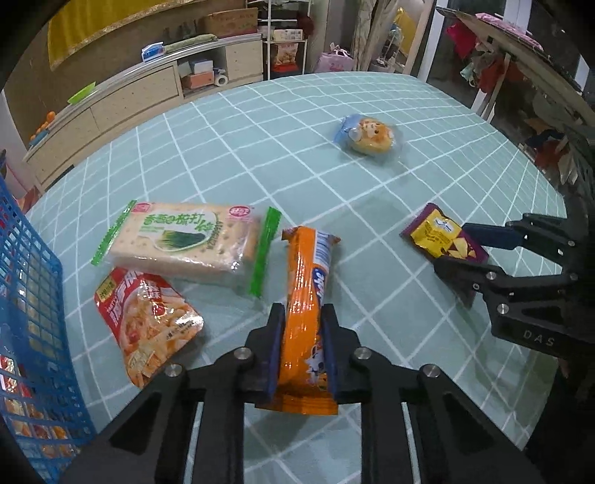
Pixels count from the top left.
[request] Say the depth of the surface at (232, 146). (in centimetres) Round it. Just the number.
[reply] 20
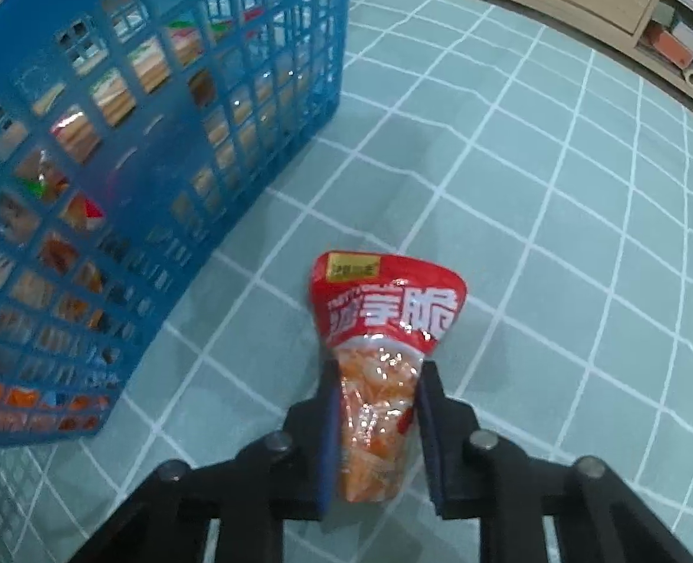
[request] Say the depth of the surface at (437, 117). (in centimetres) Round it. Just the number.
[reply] 16
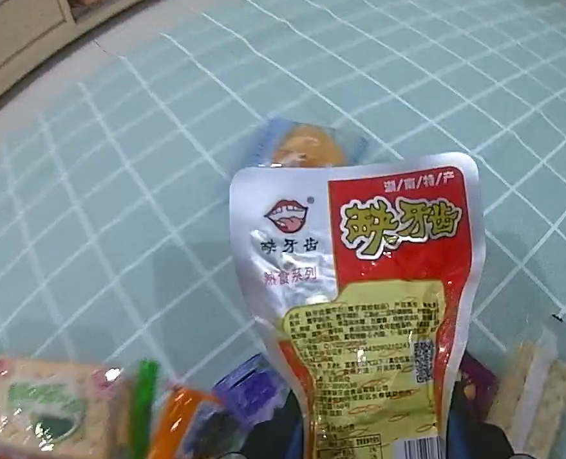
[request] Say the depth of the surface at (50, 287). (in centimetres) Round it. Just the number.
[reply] 16
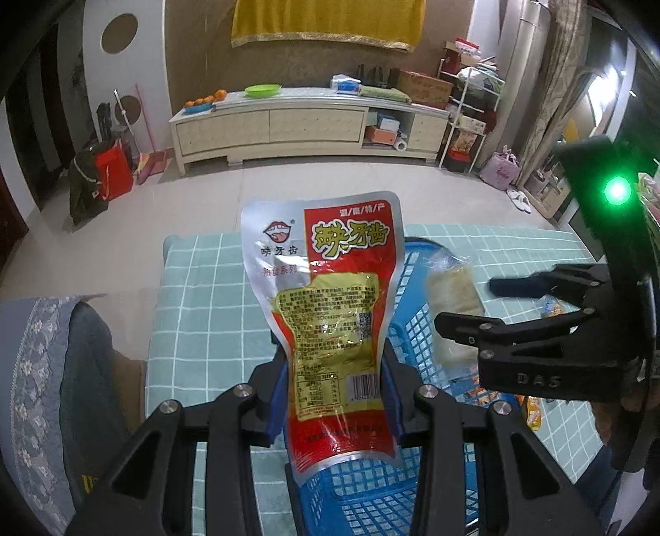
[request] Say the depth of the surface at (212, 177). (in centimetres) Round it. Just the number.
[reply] 115
